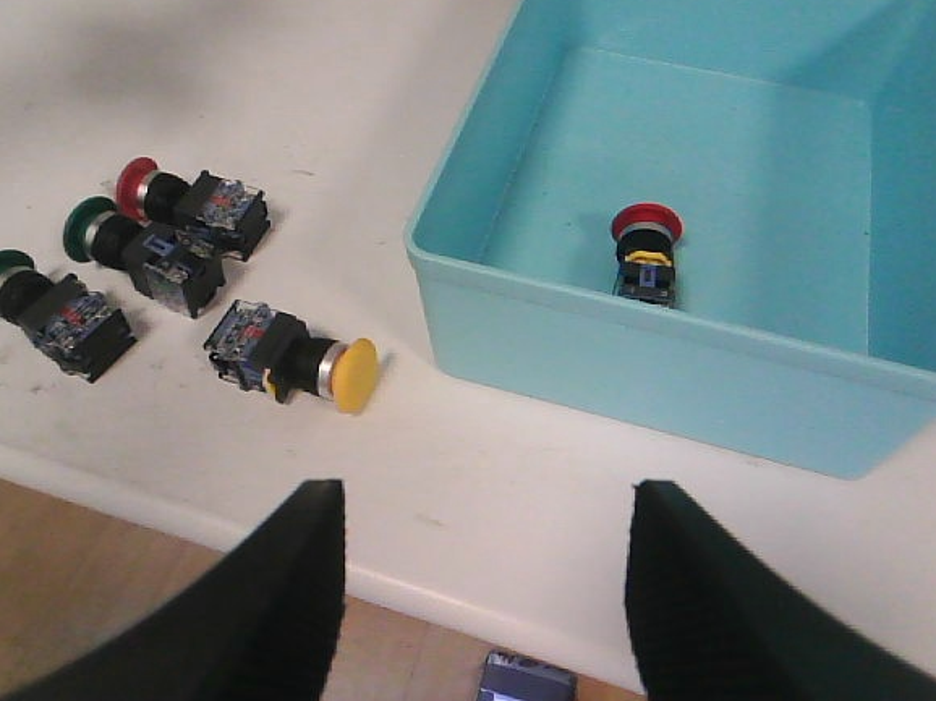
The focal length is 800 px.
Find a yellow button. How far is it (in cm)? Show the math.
Location: (355, 371)
Edge pixels: (339, 407), (371, 342)
Apparent size = √((371 - 339)² + (407 - 342)²) = 72 px
Physical size ≈ 3.6 cm
Distance = focal length · physical size / apparent size = 800 · 3.6 / 72 = 40.0 cm
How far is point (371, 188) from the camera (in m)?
0.500
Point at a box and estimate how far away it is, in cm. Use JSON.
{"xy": [787, 109], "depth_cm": 54.6}
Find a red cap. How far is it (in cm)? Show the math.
Location: (643, 211)
Edge pixels: (614, 219), (682, 223)
Apparent size = √((682 - 614)² + (223 - 219)²) = 68 px
Physical size ≈ 3.7 cm
Distance = focal length · physical size / apparent size = 800 · 3.7 / 68 = 43.5 cm
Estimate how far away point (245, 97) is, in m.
0.544
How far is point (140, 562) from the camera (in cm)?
113.4
